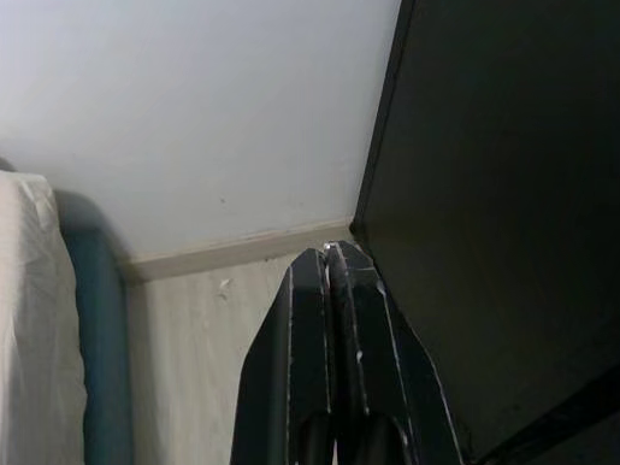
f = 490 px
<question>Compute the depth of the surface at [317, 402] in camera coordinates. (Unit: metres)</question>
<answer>about 0.066 m</answer>
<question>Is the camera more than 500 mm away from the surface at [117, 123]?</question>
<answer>yes</answer>
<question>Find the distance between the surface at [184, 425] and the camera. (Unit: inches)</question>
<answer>about 33.1 in</answer>
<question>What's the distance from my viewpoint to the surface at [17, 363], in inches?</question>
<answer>about 19.6 in</answer>
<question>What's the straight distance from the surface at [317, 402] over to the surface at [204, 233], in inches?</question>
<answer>about 34.8 in</answer>
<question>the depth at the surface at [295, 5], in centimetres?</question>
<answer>about 59.9 cm</answer>
